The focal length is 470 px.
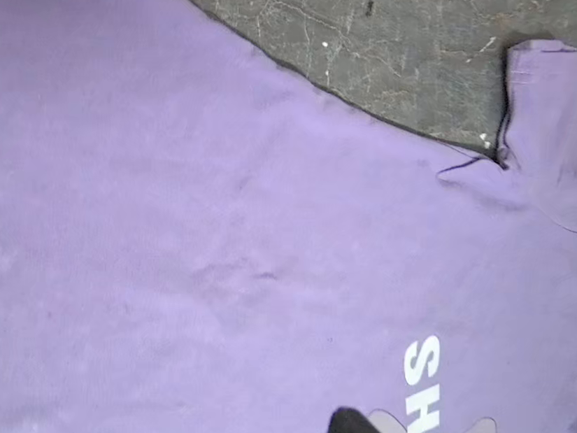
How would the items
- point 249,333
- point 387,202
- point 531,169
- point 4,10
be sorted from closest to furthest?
1. point 4,10
2. point 249,333
3. point 387,202
4. point 531,169

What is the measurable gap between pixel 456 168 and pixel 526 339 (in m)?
0.154

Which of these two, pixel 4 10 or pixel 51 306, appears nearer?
pixel 4 10

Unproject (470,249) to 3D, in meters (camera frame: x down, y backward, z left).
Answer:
(0.019, -0.365, -0.114)

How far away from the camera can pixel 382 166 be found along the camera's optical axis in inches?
11.80

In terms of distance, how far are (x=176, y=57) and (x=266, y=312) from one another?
130 mm

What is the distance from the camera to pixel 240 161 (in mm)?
234

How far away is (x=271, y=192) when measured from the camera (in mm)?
248

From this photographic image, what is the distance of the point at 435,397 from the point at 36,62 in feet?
1.038

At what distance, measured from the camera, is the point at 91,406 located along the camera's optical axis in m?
0.198

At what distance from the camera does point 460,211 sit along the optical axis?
13.90 inches

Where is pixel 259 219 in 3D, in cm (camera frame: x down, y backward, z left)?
(0.1, -24.5, 1.7)

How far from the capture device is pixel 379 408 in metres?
0.322

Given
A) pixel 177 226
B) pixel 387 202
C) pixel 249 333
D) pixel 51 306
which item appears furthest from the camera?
pixel 387 202

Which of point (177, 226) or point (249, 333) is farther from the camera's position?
point (249, 333)

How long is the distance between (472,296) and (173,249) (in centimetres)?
23.5

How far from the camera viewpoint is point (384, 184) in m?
0.303

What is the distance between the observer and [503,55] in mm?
366

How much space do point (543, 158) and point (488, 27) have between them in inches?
4.32

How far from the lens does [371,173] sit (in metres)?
0.294

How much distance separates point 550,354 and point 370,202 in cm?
23.9

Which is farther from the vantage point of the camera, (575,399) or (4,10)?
(575,399)

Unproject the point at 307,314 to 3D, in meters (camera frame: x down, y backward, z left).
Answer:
(0.049, -0.274, -0.006)
